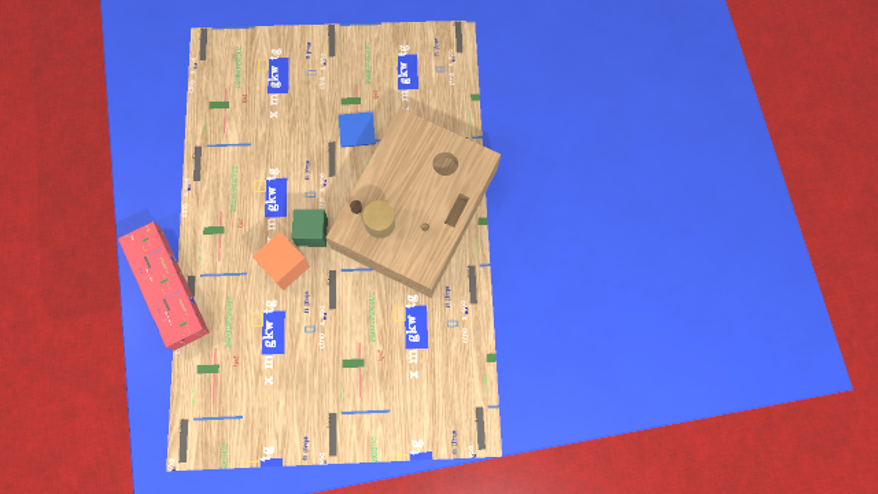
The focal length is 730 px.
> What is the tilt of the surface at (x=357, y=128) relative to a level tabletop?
0°
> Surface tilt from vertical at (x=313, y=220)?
90°
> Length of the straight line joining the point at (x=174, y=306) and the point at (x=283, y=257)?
15.1 cm
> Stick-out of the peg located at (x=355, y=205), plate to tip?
1.1 cm
